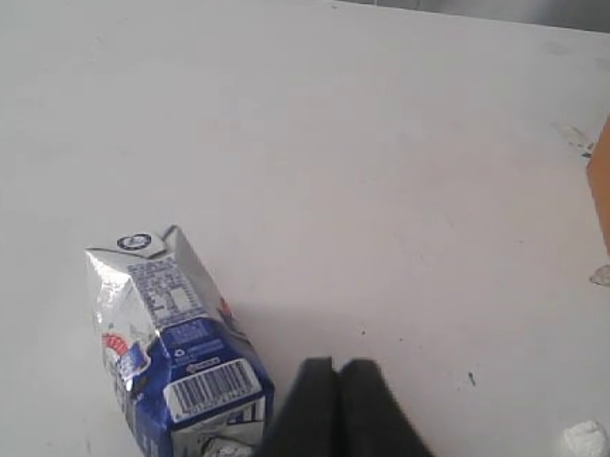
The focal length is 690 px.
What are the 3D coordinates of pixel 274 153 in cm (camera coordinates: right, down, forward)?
(-2.0, -5.1, 46.6)

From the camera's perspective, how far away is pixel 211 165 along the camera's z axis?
17.51 inches

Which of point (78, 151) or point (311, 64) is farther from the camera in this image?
point (311, 64)

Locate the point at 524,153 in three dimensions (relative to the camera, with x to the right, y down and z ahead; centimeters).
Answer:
(16.1, -5.5, 50.5)

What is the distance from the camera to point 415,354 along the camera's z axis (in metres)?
0.333

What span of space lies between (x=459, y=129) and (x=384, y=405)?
0.450m

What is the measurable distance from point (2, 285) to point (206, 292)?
11.9 cm

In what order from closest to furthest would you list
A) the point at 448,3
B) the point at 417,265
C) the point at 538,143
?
the point at 417,265 → the point at 538,143 → the point at 448,3

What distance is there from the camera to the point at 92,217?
1.277ft

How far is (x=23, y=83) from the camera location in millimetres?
500

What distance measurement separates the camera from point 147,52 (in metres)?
0.566

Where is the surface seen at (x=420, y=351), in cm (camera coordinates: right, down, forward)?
(5.6, 6.0, 33.5)

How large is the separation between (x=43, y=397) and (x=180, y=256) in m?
0.080

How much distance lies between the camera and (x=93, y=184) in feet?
1.360

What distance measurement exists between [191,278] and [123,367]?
45 mm

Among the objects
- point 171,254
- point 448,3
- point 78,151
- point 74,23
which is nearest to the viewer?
point 171,254

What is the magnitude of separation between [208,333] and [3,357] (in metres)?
0.104

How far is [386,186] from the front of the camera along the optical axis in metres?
0.448

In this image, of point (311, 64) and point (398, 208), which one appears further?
point (311, 64)

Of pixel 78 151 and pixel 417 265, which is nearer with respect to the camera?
pixel 417 265

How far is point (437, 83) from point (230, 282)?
1.012 feet

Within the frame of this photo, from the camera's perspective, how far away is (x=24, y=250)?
1.189ft

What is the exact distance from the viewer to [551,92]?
0.596m
